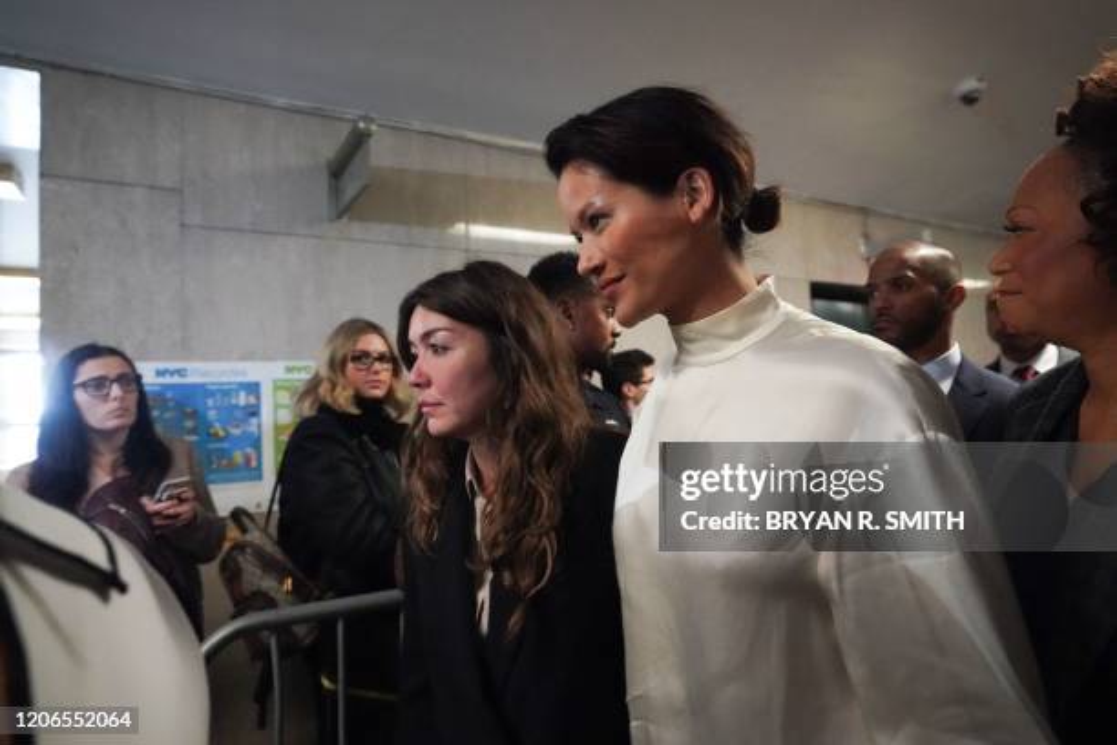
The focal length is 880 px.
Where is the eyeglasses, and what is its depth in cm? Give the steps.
Location: (108, 384)
Endpoints: (73, 386), (141, 378)
Size in pixels = √((141 - 73)² + (386 - 378)²) = 68 px
True size ≈ 11.3 cm
Distance from the camera = focal length · true size / size in pixels = 880 · 11.3 / 68 = 146.2 cm
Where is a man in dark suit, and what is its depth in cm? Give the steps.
Location: (929, 335)
Endpoints: (887, 249), (997, 439)
Size in pixels = √((997 - 887)² + (439 - 249)²) = 220 px
True size ≈ 59.7 cm
Distance from the camera = focal length · true size / size in pixels = 880 · 59.7 / 220 = 238.8 cm
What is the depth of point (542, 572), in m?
1.407
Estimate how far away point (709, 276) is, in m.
1.257
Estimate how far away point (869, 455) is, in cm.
110.1
